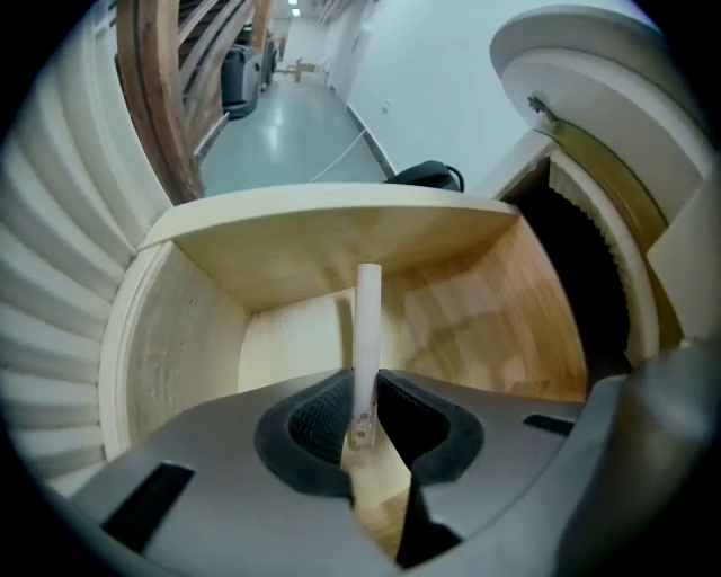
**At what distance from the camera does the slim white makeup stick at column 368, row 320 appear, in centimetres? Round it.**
I'd say 10 centimetres.

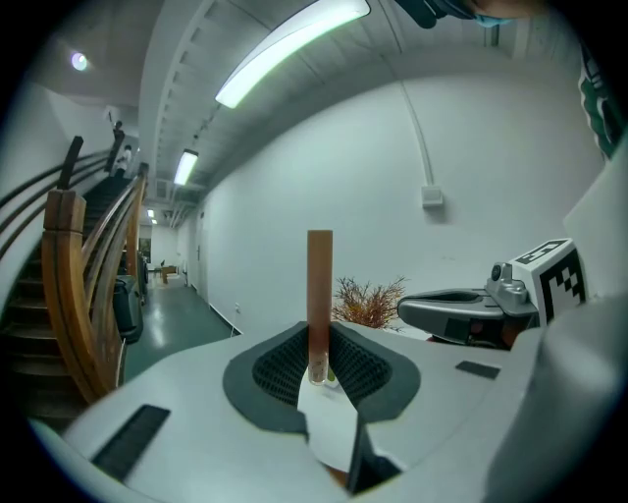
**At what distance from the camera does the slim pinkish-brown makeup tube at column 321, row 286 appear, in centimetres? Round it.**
I'd say 10 centimetres.

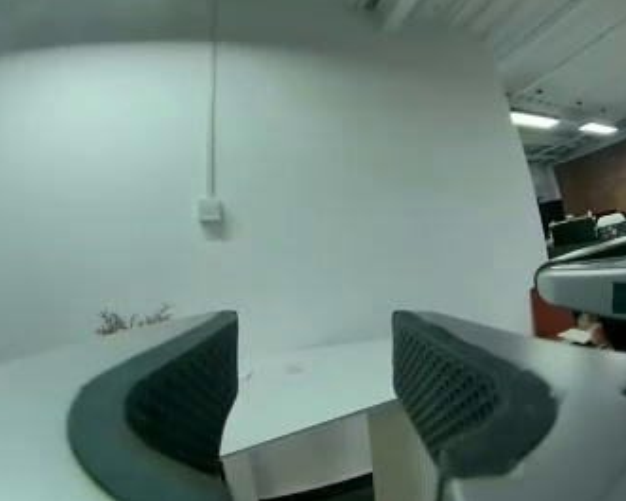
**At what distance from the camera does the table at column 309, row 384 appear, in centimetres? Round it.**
I'd say 87 centimetres.

